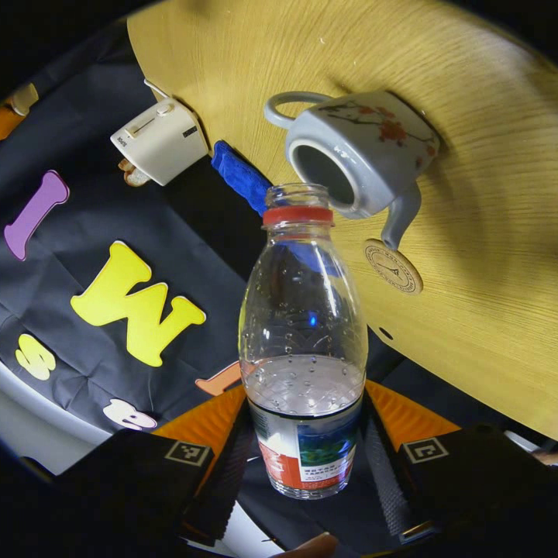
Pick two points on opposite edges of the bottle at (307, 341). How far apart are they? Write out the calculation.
Physical span ≈ 5.5 cm
Endpoints: (239, 341), (366, 341)
Apparent span = 366 - 239 = 127 px
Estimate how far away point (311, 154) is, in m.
0.100
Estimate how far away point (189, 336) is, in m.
0.639
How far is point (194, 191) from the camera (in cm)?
53.6
